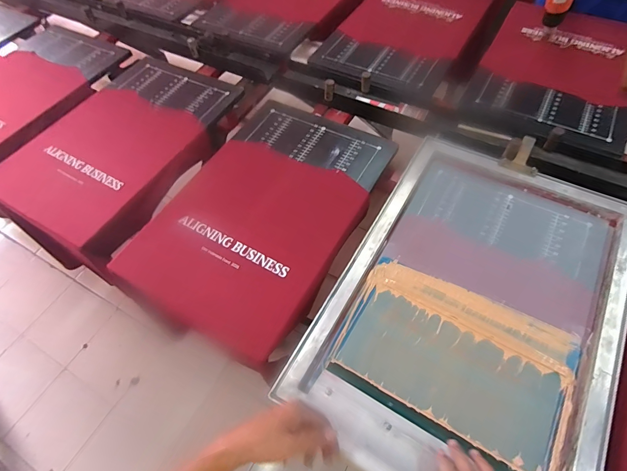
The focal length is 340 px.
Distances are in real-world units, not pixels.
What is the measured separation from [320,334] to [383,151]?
473mm

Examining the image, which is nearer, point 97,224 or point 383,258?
point 383,258

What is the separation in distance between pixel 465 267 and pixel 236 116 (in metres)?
0.804

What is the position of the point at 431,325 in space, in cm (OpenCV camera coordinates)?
(21.2, 16.2, 58.8)

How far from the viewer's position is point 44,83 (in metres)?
1.060

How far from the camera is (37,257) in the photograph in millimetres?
1642

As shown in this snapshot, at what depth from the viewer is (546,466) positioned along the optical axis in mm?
465

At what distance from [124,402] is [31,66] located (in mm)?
1161

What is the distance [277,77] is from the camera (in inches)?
42.24

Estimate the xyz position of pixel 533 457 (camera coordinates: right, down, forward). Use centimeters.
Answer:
(32.7, 33.1, 47.3)

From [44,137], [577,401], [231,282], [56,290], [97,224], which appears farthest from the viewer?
[56,290]

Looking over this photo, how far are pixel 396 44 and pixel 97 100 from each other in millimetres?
902

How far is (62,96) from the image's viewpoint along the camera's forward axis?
3.475ft

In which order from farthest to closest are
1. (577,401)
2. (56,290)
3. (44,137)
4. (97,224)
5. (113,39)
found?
(56,290) > (113,39) > (44,137) > (97,224) > (577,401)

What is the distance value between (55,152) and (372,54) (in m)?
0.897

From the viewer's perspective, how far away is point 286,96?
7.067ft

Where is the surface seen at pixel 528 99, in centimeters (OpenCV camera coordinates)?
(56.2, -35.4, 86.3)

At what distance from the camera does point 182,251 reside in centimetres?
72.2

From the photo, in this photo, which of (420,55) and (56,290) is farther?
(56,290)

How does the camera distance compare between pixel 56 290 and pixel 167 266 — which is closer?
pixel 167 266

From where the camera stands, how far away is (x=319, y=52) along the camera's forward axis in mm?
1038

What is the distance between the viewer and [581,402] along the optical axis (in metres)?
0.494

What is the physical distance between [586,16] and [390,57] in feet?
1.994
